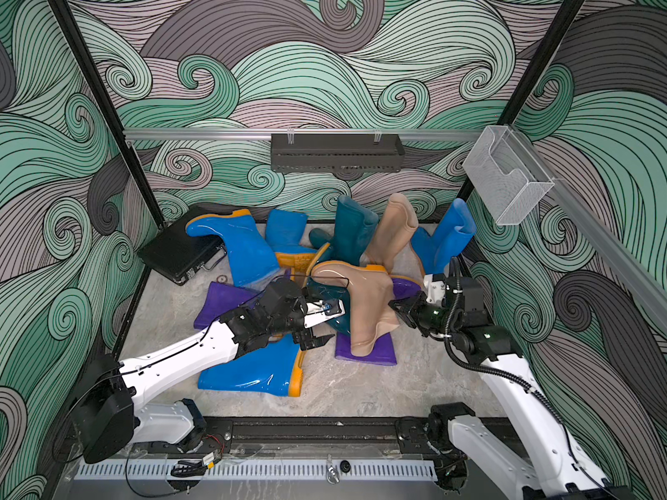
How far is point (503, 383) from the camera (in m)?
0.475
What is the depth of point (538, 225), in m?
0.832
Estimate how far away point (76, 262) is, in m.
0.800
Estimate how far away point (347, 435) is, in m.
0.762
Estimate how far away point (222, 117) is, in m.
0.947
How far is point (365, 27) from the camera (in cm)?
76.9
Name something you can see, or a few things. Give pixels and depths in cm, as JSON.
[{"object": "black base rail", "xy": [321, 433], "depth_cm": 76.5}, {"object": "white slotted cable duct", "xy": [138, 471], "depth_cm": 70.9}, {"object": "black case", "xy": [180, 255], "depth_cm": 108.1}]
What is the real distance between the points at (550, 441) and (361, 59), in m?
0.889
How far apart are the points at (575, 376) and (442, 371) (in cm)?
28.8
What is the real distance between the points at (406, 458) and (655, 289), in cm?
60.4
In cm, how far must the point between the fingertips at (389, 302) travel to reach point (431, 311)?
13.3
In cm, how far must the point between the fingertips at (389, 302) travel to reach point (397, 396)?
26.5
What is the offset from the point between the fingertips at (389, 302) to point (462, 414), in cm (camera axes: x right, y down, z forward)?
11.3, 21.3, -13.0
